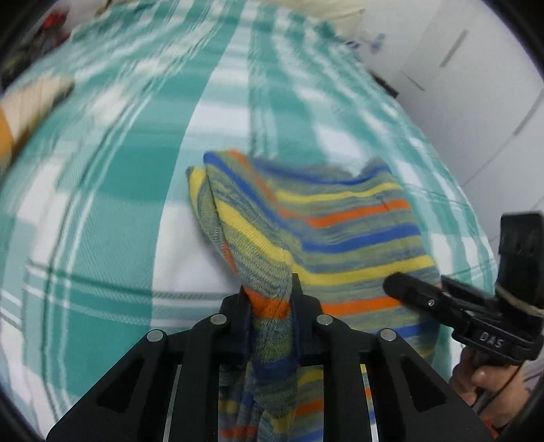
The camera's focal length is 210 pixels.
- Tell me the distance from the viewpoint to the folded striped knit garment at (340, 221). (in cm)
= 18.7
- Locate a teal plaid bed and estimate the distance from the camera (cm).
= (101, 211), 13.1 cm
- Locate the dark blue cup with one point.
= Not in frame
